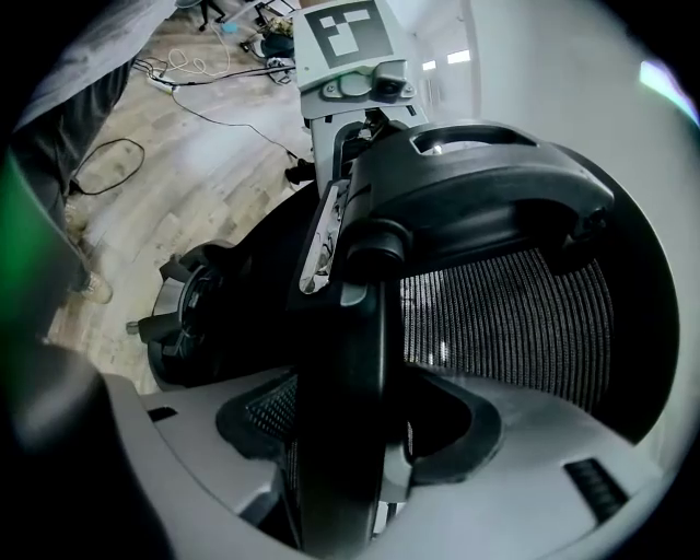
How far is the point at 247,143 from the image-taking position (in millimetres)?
1253

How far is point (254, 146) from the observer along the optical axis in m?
1.339

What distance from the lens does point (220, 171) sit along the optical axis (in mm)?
1029

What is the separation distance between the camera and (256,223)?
1447mm
